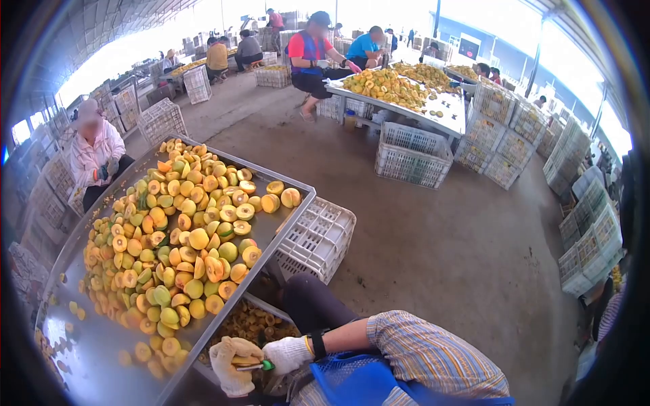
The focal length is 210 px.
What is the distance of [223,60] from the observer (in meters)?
2.73

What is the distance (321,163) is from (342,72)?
1.13 metres

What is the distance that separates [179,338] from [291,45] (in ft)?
7.09

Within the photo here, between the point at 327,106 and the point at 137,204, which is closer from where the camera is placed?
the point at 137,204

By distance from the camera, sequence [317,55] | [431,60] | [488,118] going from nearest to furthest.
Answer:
[488,118] → [317,55] → [431,60]

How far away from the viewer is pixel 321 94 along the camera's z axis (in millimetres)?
1793

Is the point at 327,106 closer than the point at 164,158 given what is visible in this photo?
No

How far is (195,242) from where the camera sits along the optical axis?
1.787 ft

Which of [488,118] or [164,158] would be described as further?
[488,118]

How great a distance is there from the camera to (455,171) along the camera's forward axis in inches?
61.11

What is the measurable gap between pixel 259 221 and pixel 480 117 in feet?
5.88

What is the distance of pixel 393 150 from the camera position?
1.25 metres

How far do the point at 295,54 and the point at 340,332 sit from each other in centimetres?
204.9

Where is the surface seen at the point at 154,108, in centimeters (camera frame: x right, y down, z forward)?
(-138.2, -78.5, 120.7)

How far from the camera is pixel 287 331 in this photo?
0.62 metres

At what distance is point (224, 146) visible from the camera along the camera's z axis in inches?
64.70

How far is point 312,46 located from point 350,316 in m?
2.16

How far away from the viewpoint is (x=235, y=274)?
514 mm

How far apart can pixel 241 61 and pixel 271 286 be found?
4.26 metres

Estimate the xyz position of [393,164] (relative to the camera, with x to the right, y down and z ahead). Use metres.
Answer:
(0.505, -0.250, 1.332)

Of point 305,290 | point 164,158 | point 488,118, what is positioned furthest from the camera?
point 488,118

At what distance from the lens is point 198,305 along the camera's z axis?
1.473 feet

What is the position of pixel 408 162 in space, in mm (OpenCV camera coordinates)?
(589, -258, 1267)
